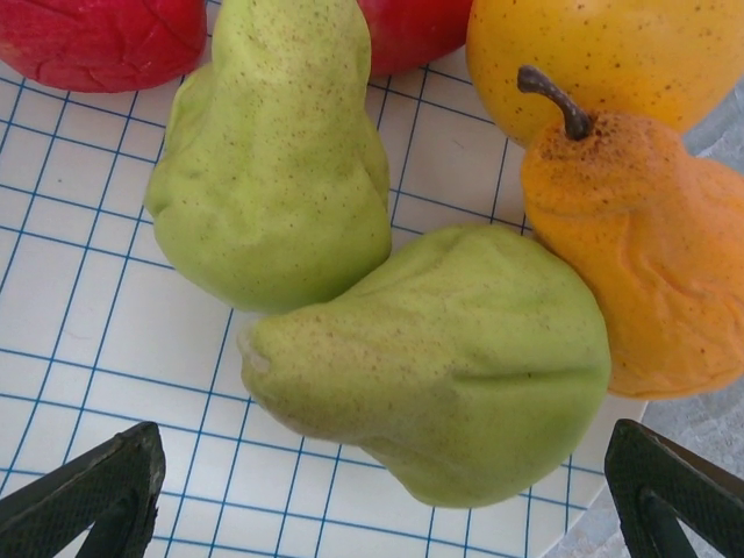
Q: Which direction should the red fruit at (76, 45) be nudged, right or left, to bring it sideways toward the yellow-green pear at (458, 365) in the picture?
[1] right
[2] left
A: 1
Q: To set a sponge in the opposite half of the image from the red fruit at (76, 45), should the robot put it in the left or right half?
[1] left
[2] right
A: 2
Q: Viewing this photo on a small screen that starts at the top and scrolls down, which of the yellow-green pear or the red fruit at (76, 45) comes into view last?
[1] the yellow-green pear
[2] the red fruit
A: 1
